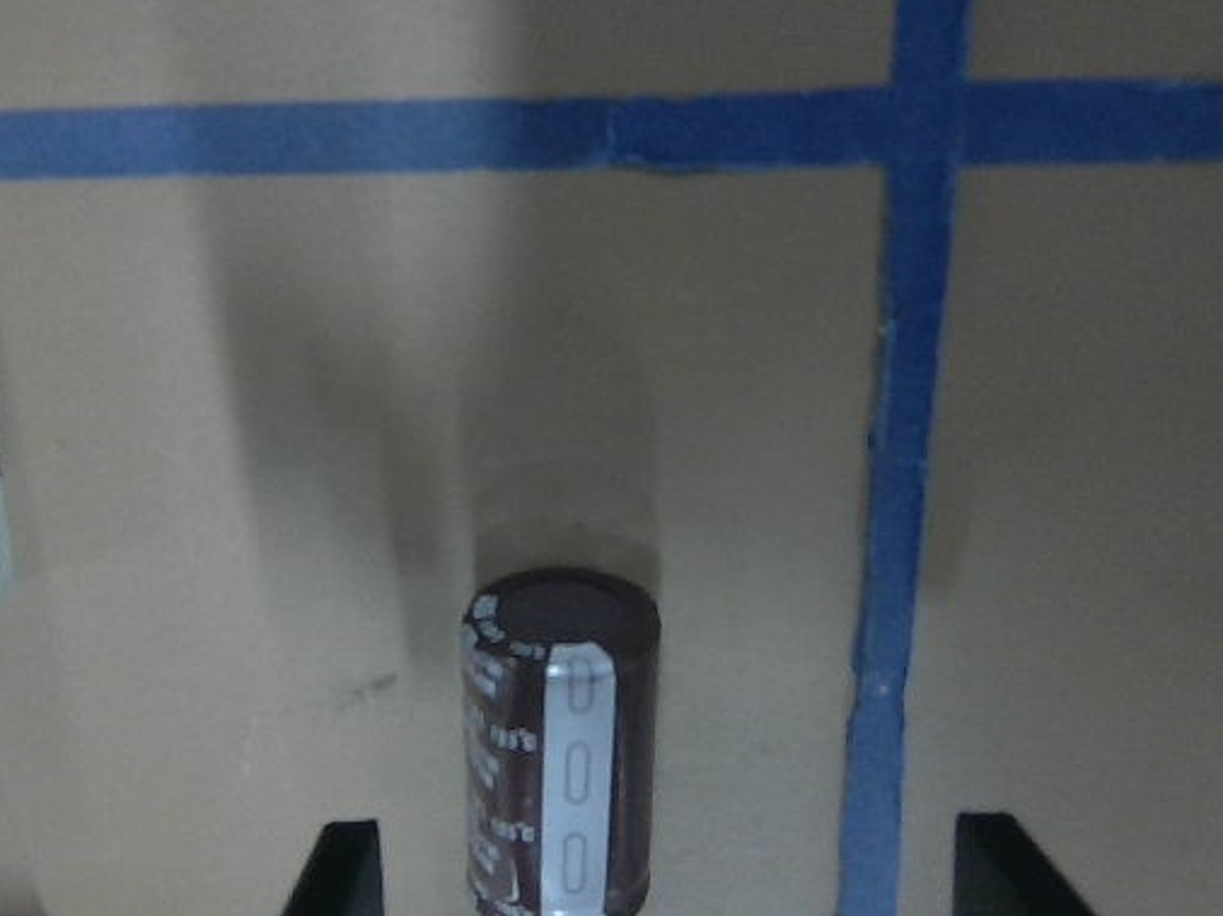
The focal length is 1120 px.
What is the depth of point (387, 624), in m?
0.184
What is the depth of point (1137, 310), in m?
0.156
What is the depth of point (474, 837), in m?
0.169
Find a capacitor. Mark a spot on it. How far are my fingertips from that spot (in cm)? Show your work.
Where the fingertips would meet: at (661, 859), depth ≈ 16.0 cm
Capacitor: at (559, 641), depth ≈ 15.6 cm
Ahead = object depth - fingertip depth = 15.6 - 16.0 = -0.4 cm
Right of the fingertips ≈ -1.5 cm
Down from the fingertips ≈ -3.2 cm
Distance = √(ahead² + right² + down²) = √((-0.4)² + (-1.5)² + (-3.2)²) = 3.6 cm
